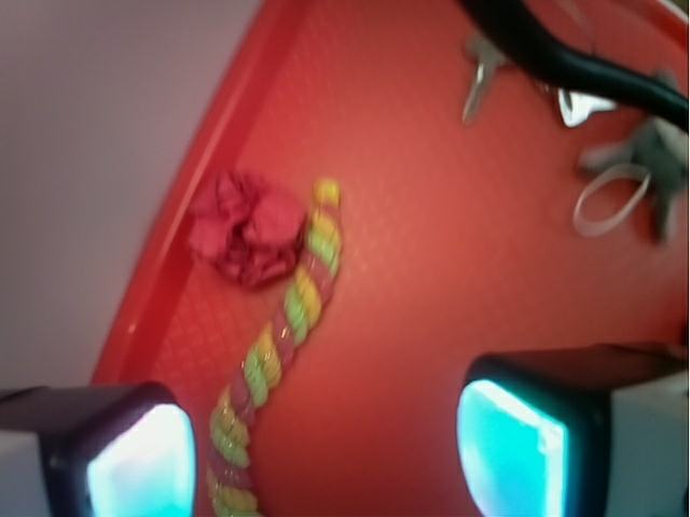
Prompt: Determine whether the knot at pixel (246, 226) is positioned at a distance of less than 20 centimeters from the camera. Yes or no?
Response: yes

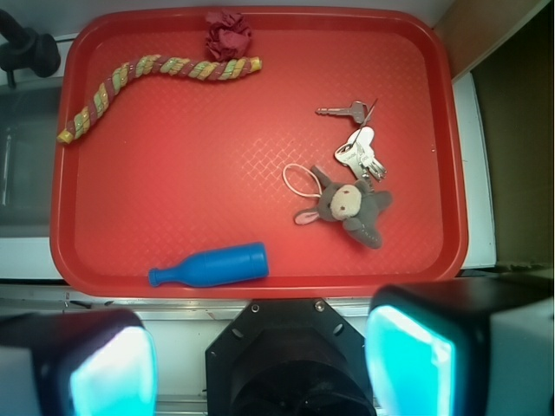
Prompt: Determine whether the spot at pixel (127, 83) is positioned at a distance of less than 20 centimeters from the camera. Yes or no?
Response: no

